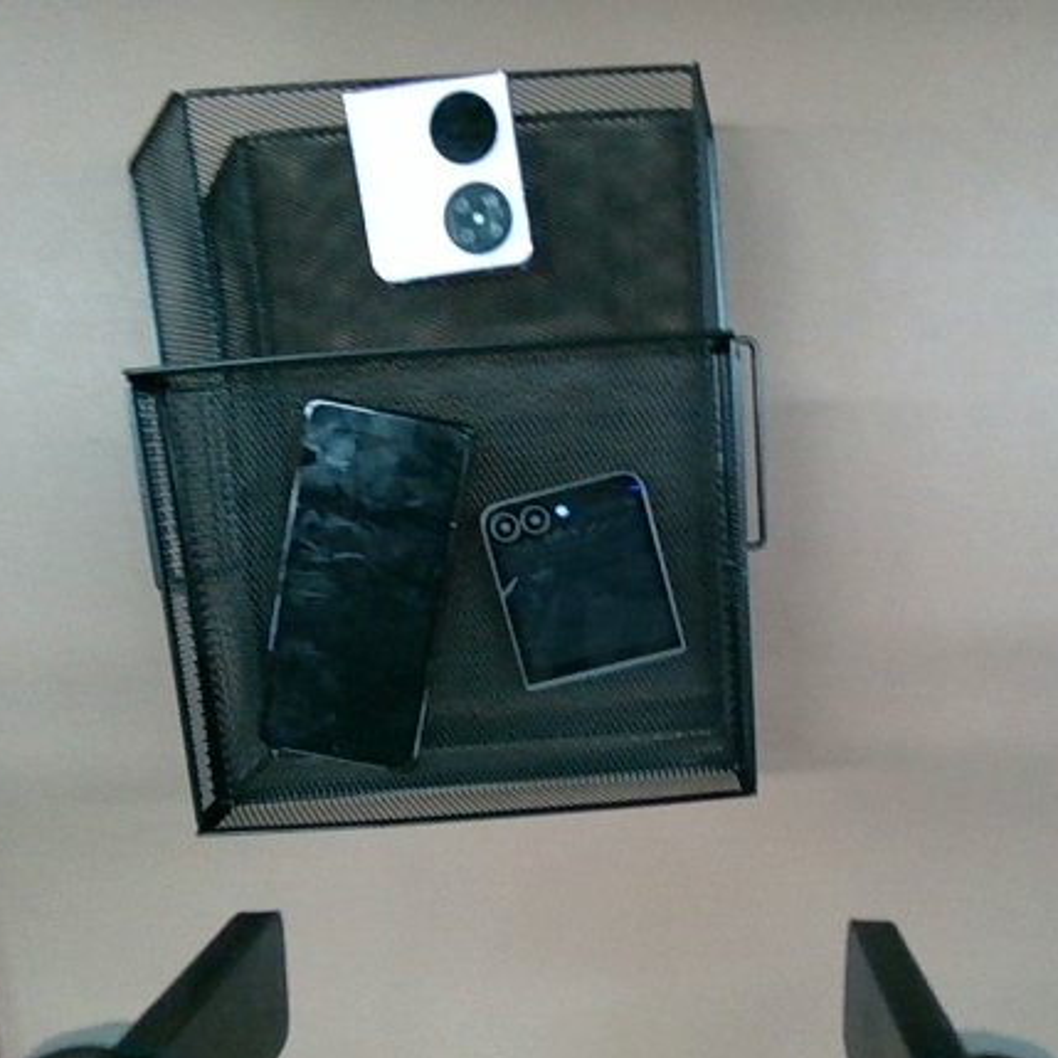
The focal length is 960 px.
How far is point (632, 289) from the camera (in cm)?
52.5
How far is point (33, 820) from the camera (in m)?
0.567
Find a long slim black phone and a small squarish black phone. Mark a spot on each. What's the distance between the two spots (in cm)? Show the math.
Long slim black phone: pixel (376, 492), depth ≈ 40.3 cm
Small squarish black phone: pixel (578, 568), depth ≈ 40.9 cm
Difference in the image plane ≈ 9.1 cm
Depth difference = 40.9 − 40.3 = 0.6 cm
Distance = √(difference in the image plane² + depth difference²) = √(9.1² + 0.6²) = 9.1 cm
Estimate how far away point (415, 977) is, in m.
0.592
